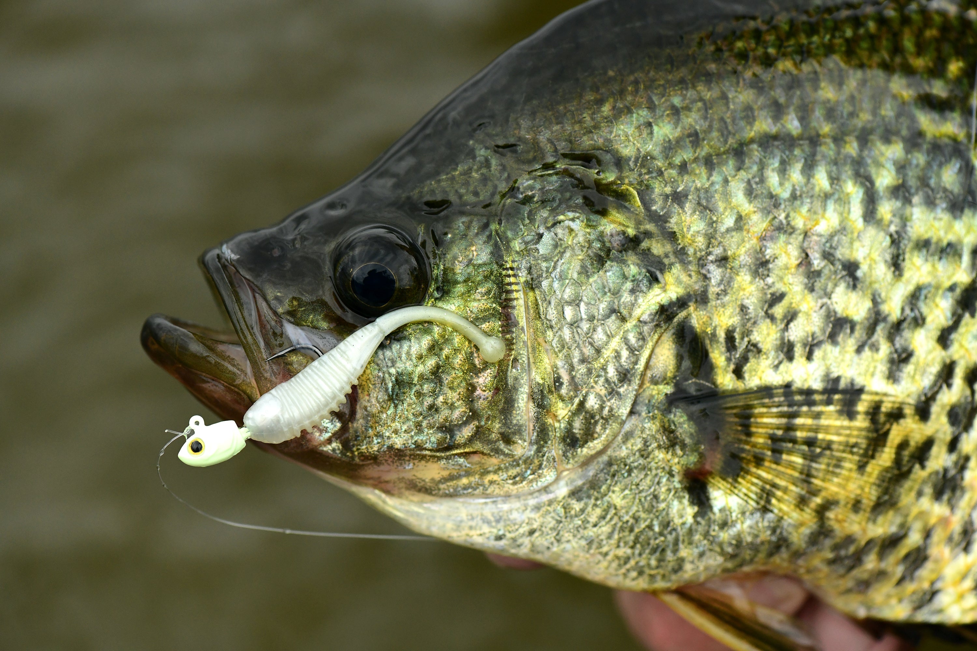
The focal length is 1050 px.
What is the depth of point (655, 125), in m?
0.20
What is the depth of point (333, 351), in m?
0.18
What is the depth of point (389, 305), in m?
0.19
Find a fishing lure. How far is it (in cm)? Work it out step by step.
Pixel: (318, 387)
Edges: (181, 458), (462, 317)
Apparent span = √((462 - 181)² + (458 - 317)²) = 314 px
Physical span ≈ 5.3 cm
Distance from the camera = focal length × physical span / apparent span = 1050 × 5.3 / 314 = 17.7 cm
